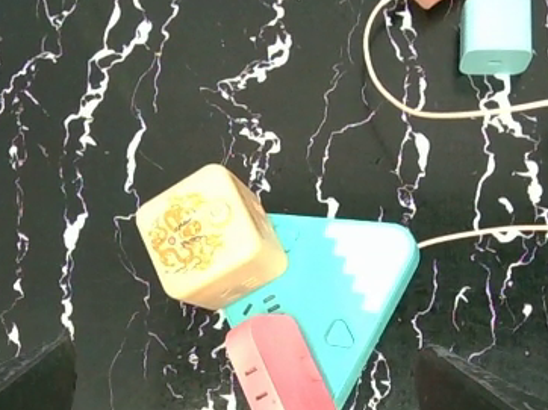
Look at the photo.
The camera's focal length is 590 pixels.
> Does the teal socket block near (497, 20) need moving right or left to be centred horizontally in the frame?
left
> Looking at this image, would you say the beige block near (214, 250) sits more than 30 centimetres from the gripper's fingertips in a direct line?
no
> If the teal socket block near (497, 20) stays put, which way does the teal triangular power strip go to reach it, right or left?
right
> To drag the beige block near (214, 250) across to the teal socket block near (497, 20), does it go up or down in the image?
up
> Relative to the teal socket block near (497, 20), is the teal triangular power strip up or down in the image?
down
